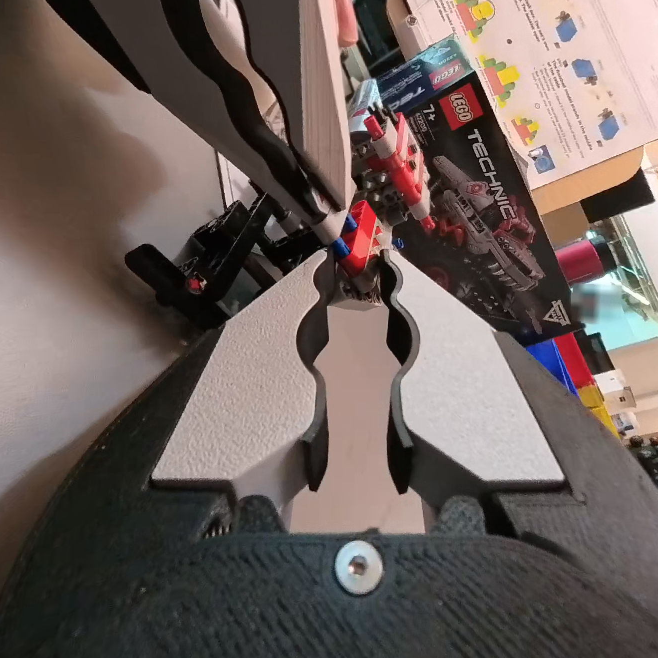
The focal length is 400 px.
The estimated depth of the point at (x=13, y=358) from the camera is 4.3 inches.
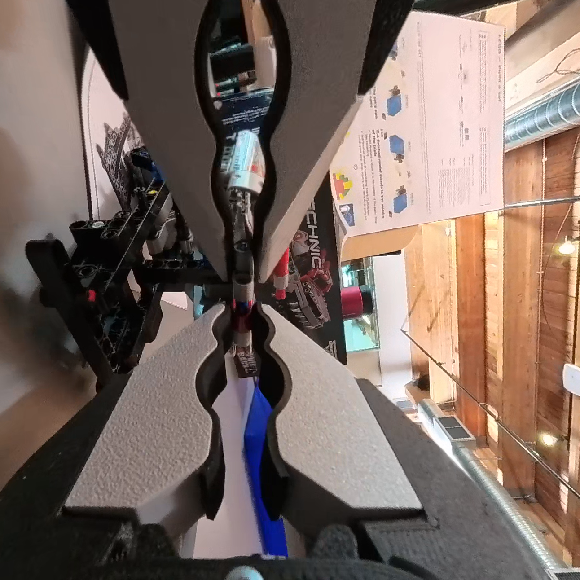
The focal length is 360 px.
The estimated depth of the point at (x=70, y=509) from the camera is 2.1 inches.
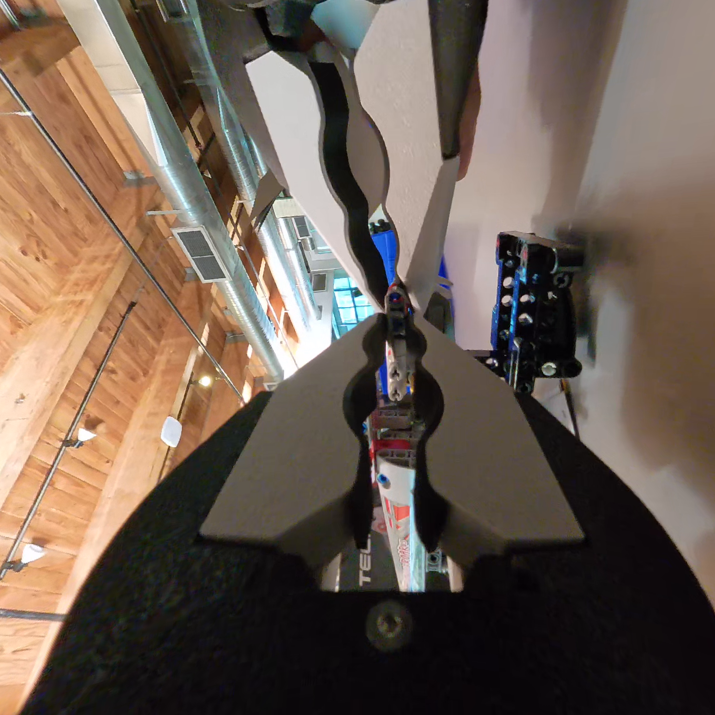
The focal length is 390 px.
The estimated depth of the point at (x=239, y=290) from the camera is 188.0 inches.
